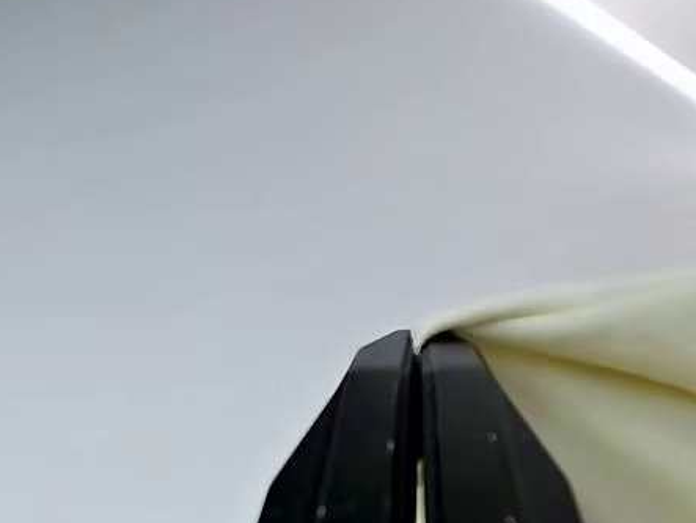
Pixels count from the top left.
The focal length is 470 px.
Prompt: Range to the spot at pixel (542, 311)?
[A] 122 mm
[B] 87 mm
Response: [B] 87 mm

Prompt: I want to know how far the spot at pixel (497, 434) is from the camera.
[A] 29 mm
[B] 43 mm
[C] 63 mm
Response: [C] 63 mm

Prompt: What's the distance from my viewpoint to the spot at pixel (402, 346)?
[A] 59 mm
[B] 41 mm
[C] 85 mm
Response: [C] 85 mm

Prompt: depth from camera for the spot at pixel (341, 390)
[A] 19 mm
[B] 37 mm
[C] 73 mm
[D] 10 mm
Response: [C] 73 mm

